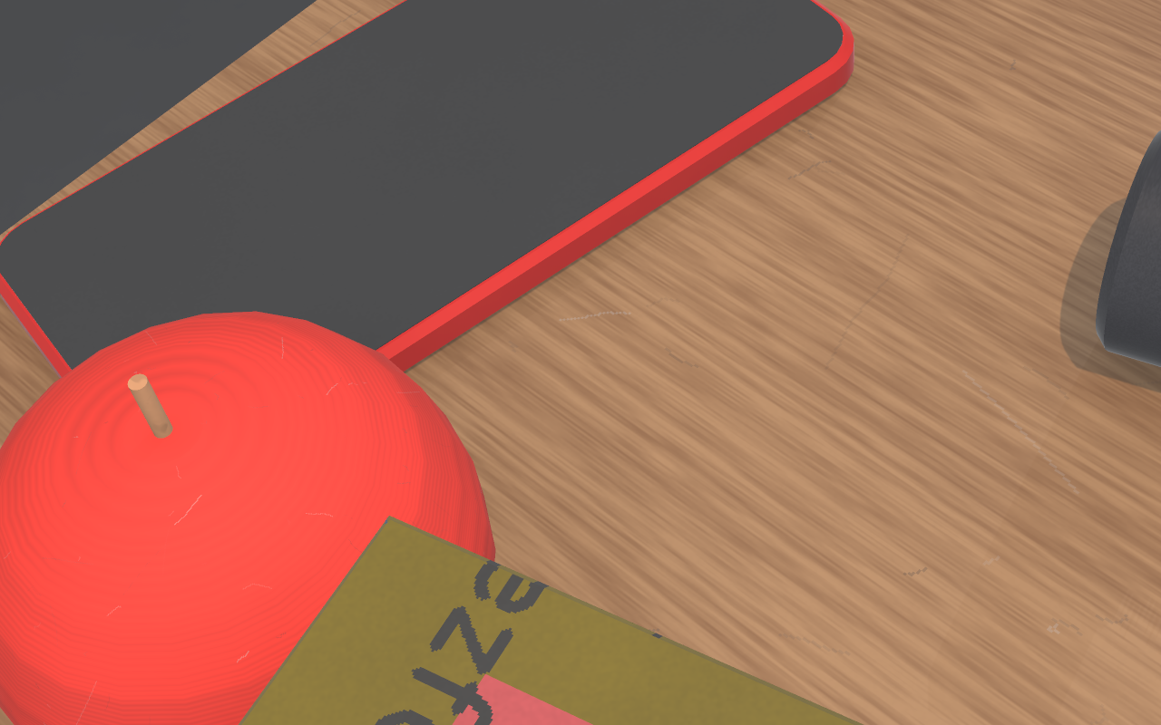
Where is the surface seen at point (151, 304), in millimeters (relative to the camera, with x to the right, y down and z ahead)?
(-76, -10, 332)

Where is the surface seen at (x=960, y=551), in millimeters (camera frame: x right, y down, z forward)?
(59, 29, 289)

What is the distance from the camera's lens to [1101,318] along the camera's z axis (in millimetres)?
289

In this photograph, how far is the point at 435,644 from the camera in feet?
0.649

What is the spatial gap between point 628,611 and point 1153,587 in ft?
0.259

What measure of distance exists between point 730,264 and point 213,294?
0.300 feet

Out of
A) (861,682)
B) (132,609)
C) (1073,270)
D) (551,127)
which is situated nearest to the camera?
(132,609)

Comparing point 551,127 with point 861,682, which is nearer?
point 861,682

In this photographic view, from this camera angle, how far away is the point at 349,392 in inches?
9.70

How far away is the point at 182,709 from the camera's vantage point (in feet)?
0.757

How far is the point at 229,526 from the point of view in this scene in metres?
0.231

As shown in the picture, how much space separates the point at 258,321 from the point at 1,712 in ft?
0.279

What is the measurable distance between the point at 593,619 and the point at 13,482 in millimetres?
89

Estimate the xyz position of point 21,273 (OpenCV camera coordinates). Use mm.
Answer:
(-102, -16, 341)

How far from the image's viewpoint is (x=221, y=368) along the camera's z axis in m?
0.245

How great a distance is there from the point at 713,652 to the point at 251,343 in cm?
8.6

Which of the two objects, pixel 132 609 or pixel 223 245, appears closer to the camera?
pixel 132 609

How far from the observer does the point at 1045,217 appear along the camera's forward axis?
1.074ft

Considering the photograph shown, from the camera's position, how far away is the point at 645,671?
19.3 cm

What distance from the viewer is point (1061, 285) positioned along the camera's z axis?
0.318 metres

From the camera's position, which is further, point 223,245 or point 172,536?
point 223,245

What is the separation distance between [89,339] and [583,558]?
99mm

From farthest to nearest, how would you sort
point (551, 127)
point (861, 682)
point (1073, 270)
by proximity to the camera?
point (551, 127), point (1073, 270), point (861, 682)
